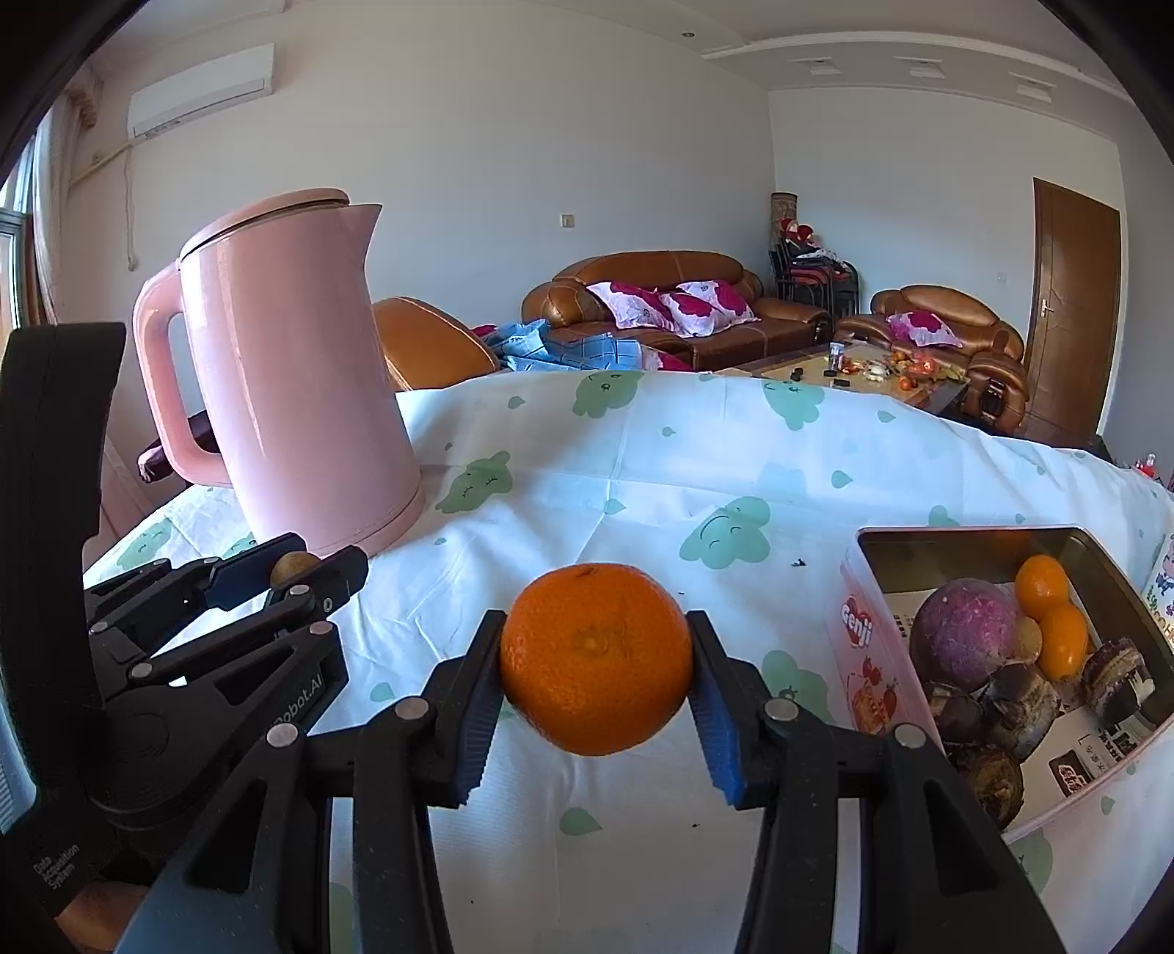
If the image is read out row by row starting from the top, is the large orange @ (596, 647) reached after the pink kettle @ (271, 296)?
yes
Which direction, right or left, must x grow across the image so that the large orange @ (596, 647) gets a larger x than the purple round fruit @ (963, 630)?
left
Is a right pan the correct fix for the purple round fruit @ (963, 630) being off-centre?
yes
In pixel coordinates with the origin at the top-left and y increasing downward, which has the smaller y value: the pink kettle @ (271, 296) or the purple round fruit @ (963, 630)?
the pink kettle
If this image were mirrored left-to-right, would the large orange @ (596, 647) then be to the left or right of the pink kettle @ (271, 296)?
left
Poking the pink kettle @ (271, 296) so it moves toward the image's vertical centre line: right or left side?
left
